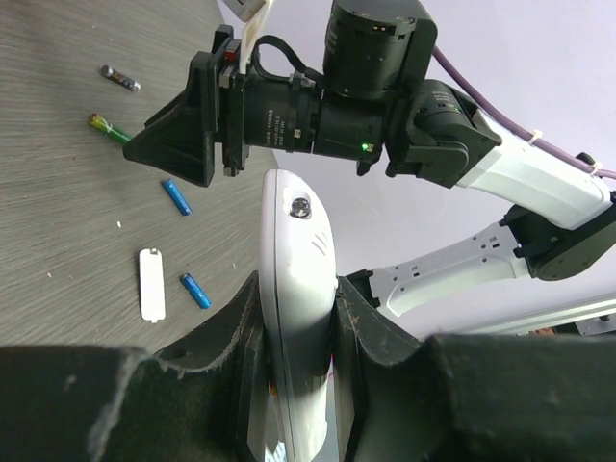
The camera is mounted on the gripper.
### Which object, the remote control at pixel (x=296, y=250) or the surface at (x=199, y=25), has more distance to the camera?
The surface at (x=199, y=25).

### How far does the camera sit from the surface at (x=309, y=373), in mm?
105 mm.

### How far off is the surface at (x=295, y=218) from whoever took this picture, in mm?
100 mm.

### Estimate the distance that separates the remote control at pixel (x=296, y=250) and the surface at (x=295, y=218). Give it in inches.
0.4 in.

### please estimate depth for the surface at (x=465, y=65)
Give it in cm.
72.4 cm.

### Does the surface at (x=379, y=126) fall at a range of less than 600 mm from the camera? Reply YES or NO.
YES.

